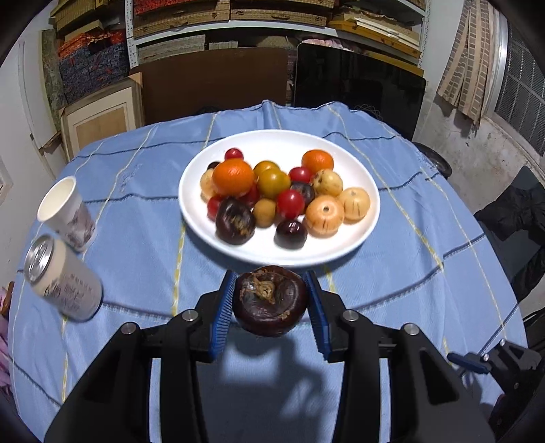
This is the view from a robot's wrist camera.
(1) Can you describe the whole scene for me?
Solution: A black two-fingered gripper holds a round, dark fruit above a table with a blue striped cloth. A white oval dish of mixed fruit sits on the table, with a pale cup and a metal canister off to the left. Behind the table are shelves with woven containers and a dark screen.
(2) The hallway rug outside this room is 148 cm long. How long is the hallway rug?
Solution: The hallway rug is 148 cm long.
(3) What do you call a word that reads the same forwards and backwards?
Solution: A palindrome
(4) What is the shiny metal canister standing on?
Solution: The metal canister is standing on a table covered with a blue striped cloth.
(5) Find the distance between the white plate at (347, 166) and the camera. Answer in a sentence.
Solution: The white plate at (347, 166) lies at roughly 29.9 centimetres from the camera.
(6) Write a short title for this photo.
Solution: Gripper Lifting a Dark Fruit
(7) What is the true 3D distance from the point at (426, 218) to the dark purple mangosteen at (271, 302)? Answer in a sentence.
Solution: The actual distance between the point at (426, 218) and the dark purple mangosteen at (271, 302) is close to 27.5 centimetres.
